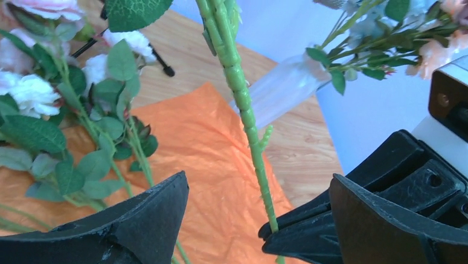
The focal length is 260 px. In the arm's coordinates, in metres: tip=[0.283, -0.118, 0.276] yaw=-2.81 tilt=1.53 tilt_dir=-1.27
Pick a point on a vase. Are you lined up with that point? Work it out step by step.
Vase: at (299, 75)
Spot straight below the gripper: (108, 258)
Error right in the picture ≈ 0.149 m
Error up in the picture ≈ 0.280 m
Picture right, in the arm's axes = (cos(yaw), sin(yaw)) = (cos(-2.81), sin(-2.81)) = (-0.946, -0.326)
Picture up, in the arm's axes = (-sin(yaw), cos(yaw)) = (0.326, -0.946)
Move = error right × picture right + error up × picture up = 0.149 × (-0.946, -0.326) + 0.280 × (0.326, -0.946) = (-0.050, -0.313) m
New position = tip + move = (0.283, -0.118) + (-0.050, -0.313) = (0.233, -0.431) m
Length of the move = √((-0.050)² + (-0.313)²) = 0.317 m
Lined up (within 0.02 m)? 0.317 ≥ 0.02, so no
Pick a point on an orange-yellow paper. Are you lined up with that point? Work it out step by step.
Orange-yellow paper: at (196, 125)
Spot straight below the gripper: (108, 258)
Error right in the picture ≈ 0.074 m
Error up in the picture ≈ 0.245 m
Picture right, in the arm's axes = (cos(yaw), sin(yaw)) = (cos(-2.81), sin(-2.81)) = (-0.946, -0.326)
Picture up, in the arm's axes = (-sin(yaw), cos(yaw)) = (0.326, -0.946)
Move = error right × picture right + error up × picture up = 0.074 × (-0.946, -0.326) + 0.245 × (0.326, -0.946) = (0.010, -0.256) m
New position = tip + move = (0.283, -0.118) + (0.010, -0.256) = (0.293, -0.374) m
Length of the move = √(0.010² + (-0.256)²) = 0.256 m
Lined up (within 0.02 m)? 0.256 ≥ 0.02, so no
